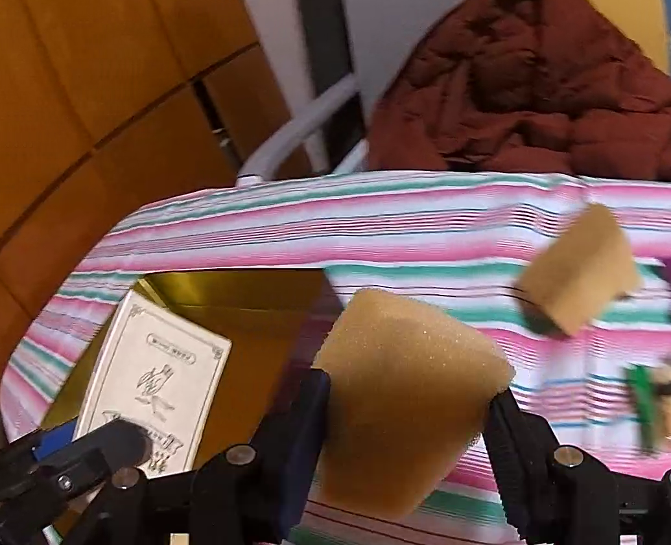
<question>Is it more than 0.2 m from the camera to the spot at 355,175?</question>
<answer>Yes</answer>
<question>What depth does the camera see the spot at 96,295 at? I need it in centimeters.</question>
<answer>58</answer>
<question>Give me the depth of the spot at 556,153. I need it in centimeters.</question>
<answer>55</answer>
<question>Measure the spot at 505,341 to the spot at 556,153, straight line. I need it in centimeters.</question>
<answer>45</answer>
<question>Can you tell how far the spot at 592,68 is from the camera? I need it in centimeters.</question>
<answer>52</answer>
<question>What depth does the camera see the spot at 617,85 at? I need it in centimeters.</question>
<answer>47</answer>
